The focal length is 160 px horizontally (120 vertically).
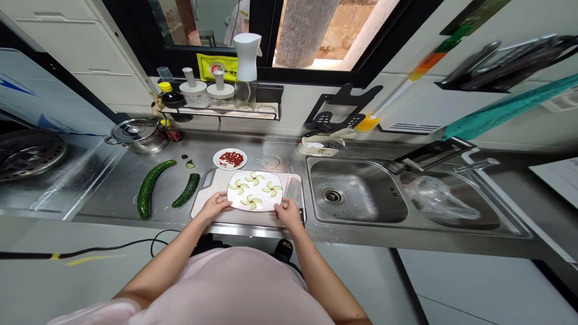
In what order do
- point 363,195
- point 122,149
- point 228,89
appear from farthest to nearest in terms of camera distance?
1. point 363,195
2. point 122,149
3. point 228,89

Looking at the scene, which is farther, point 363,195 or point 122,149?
point 363,195

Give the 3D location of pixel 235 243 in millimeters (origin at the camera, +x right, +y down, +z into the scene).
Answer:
(-390, 781, 1093)

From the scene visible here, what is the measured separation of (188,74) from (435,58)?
1.953 feet

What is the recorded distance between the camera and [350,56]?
2.166 ft

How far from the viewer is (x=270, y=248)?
3.880 ft

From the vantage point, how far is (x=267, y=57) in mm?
428

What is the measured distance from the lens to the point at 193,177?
1.709 ft

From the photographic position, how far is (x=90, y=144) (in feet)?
1.655

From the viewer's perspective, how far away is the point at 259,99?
518 mm

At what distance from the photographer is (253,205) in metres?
0.492

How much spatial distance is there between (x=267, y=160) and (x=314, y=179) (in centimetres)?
34.9

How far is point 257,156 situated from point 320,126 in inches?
12.04

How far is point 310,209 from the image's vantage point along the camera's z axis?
616 mm

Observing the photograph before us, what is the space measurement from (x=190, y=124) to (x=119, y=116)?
0.990ft

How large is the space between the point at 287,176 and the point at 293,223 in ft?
0.858

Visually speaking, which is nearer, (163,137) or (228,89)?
(228,89)

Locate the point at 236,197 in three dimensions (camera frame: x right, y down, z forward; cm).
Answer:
(-17.3, 15.3, 49.4)

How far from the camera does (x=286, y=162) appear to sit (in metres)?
0.720

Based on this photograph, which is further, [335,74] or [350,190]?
[350,190]

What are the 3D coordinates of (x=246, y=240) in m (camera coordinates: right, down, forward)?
(-0.309, 0.758, 1.112)

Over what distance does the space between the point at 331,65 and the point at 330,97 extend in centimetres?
23.1

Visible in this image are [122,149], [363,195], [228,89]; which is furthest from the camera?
[363,195]
